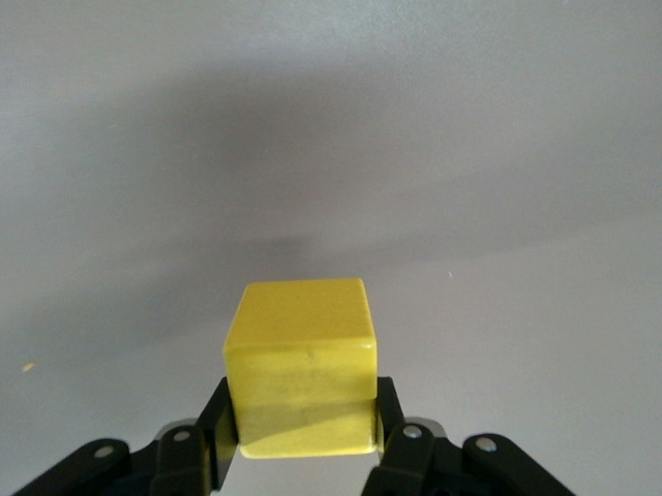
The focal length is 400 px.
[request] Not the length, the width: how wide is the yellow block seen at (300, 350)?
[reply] Roughly 48 mm.
